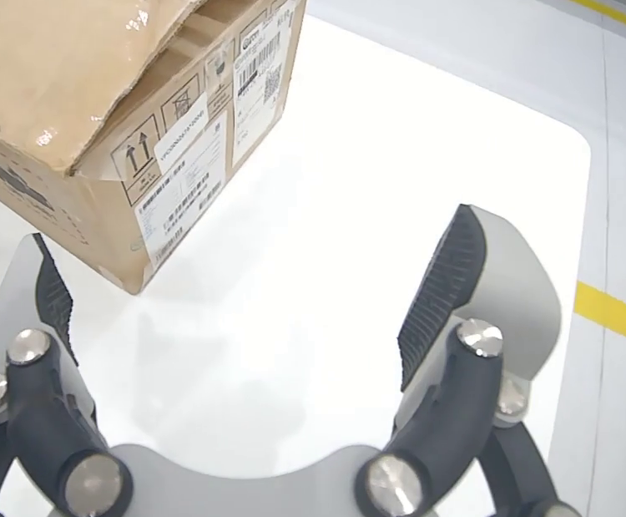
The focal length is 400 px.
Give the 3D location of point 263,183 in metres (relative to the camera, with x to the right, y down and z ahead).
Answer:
(-0.047, -0.062, 0.361)

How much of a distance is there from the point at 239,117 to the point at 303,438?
230 mm

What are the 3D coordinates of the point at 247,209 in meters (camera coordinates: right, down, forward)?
(-0.059, -0.037, 0.348)

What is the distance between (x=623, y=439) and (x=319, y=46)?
1037 mm

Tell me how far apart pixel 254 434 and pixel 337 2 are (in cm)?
162.9

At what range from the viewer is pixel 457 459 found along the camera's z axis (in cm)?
7.0

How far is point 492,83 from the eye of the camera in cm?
141.7

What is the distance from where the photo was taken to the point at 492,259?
8.7 centimetres

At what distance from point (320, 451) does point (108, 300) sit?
7.26 inches

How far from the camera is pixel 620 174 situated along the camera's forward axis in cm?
133.2

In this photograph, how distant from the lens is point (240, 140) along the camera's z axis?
32.3 cm

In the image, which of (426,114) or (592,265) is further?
(592,265)

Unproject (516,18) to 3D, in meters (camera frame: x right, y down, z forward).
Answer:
(0.856, -0.976, 1.622)

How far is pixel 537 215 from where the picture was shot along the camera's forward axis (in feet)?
1.322

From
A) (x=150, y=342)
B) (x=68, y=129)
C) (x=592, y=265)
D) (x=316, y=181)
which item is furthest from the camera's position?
(x=592, y=265)

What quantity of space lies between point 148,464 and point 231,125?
258 millimetres

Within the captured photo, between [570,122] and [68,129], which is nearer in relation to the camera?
[68,129]

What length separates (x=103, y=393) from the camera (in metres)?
0.276

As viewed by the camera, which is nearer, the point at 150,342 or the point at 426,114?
the point at 150,342

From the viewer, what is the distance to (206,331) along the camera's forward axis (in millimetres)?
305

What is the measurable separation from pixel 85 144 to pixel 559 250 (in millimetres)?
399

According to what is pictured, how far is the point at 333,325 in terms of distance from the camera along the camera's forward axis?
0.326 metres

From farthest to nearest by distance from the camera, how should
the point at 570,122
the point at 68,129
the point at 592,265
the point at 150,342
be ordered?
the point at 570,122 → the point at 592,265 → the point at 150,342 → the point at 68,129
